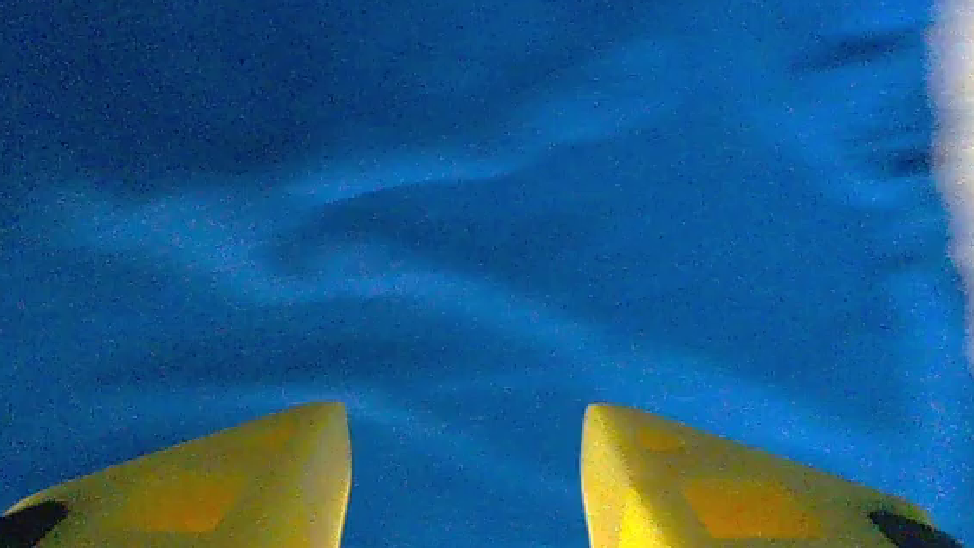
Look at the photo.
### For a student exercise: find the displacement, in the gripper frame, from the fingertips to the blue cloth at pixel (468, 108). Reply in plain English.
To get to the blue cloth at pixel (468, 108): 0.000 m right, 0.023 m up and 0.069 m forward.

